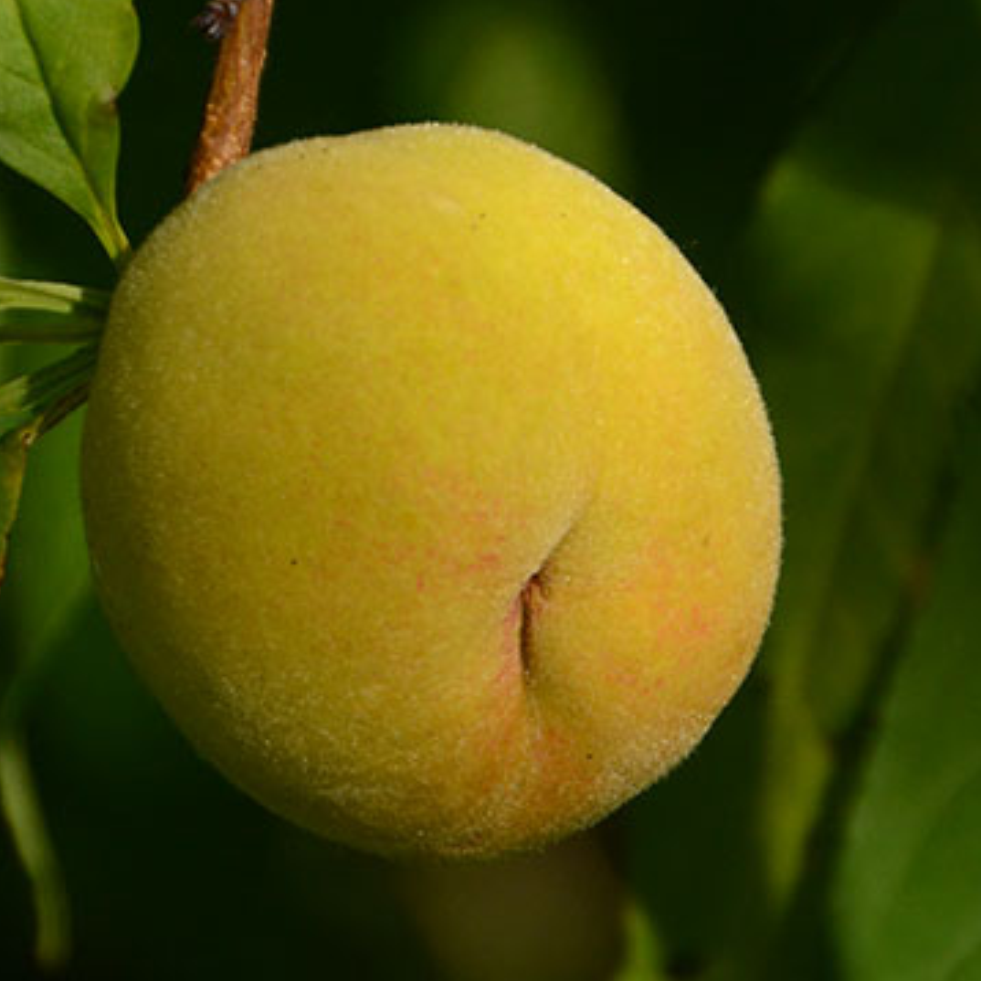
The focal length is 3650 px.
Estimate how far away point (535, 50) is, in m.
0.378
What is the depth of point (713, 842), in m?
0.362
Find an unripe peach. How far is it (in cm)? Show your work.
Pixel: (428, 486)
Opposite edges: (247, 157), (604, 809)
Span in the image = sqrt((604 - 247)^2 + (809 - 157)^2) = 743 px
True span ≈ 5.3 cm
Depth = focal length * true span / span in the image = 3650 * 5.3 / 743 = 26.0 cm
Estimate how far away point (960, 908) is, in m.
0.343
